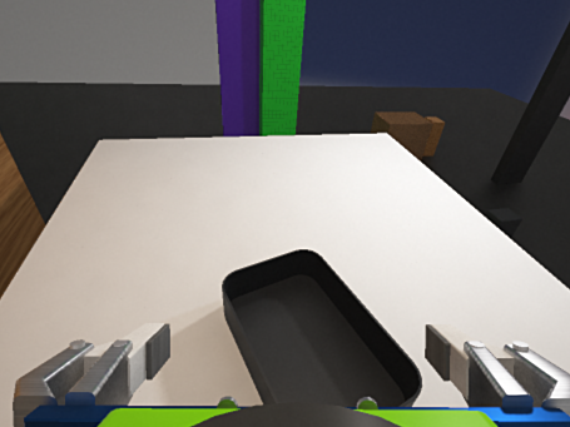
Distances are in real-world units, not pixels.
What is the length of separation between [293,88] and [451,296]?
1.459 meters

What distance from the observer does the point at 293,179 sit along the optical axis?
62.1cm

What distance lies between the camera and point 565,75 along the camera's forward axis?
6.740ft

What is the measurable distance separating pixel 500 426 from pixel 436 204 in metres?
0.554

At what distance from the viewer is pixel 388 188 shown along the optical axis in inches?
24.18

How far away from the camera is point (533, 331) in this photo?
1.200 ft

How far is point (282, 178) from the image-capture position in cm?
62.2

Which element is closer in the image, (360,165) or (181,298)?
(181,298)

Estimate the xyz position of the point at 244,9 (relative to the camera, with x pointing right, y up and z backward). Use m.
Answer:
(-0.188, 0.959, -1.495)

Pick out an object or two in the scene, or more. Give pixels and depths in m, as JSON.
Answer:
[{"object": "tray", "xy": [313, 336], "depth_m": 0.343}]

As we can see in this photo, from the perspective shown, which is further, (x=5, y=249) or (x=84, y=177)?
(x=5, y=249)

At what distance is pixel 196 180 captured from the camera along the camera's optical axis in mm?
596

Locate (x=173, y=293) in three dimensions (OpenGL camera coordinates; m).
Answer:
(-0.133, -0.096, -0.384)

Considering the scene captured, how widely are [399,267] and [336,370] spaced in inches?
7.25

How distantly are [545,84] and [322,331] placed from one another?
2638mm

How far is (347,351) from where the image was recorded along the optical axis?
33.1 centimetres

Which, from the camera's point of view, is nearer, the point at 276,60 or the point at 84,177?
the point at 84,177

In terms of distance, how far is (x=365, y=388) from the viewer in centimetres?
30.1
